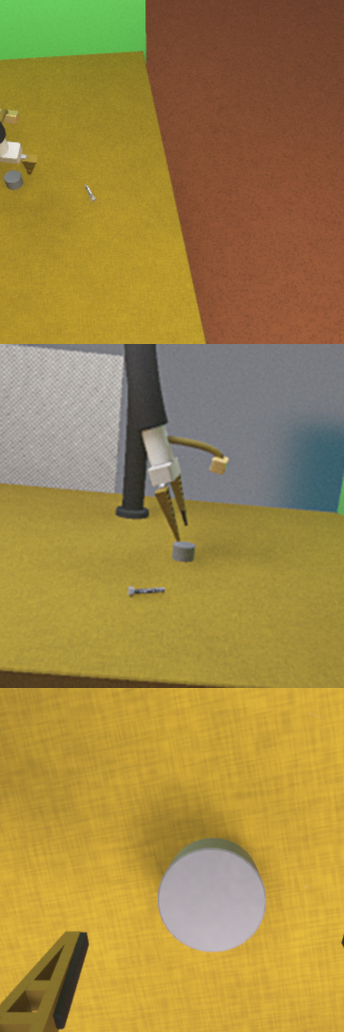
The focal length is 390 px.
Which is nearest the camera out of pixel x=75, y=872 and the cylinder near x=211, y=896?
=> the cylinder near x=211, y=896
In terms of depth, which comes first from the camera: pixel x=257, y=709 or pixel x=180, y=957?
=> pixel x=257, y=709
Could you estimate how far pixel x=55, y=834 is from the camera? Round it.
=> approx. 18 cm
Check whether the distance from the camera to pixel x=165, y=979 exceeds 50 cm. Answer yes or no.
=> no
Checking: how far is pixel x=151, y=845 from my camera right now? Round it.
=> approx. 18 cm
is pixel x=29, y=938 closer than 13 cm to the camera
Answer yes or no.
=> no
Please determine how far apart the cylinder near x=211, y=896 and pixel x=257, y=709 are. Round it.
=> approx. 8 cm
